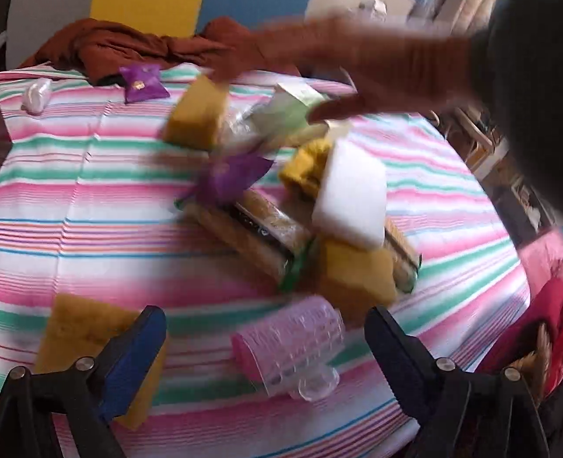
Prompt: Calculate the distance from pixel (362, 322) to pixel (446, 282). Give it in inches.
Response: 5.9

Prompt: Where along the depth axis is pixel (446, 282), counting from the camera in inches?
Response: 10.8

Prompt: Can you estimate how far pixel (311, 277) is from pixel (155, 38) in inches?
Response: 16.6

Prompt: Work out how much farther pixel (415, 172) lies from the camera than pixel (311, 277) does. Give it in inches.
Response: 7.8

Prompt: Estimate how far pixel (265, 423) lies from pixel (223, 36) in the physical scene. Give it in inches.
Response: 27.4

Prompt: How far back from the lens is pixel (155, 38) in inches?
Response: 12.4

